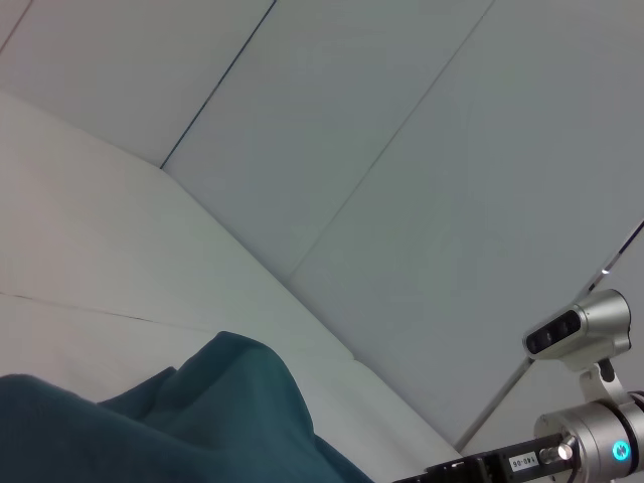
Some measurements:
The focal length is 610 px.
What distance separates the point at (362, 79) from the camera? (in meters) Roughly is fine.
1.09m
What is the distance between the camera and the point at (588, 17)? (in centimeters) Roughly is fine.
92cm
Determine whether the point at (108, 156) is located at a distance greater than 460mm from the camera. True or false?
True
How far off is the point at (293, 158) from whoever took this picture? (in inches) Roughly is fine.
45in
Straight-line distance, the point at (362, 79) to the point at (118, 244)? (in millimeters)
586mm
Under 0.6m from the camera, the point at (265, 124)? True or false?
False
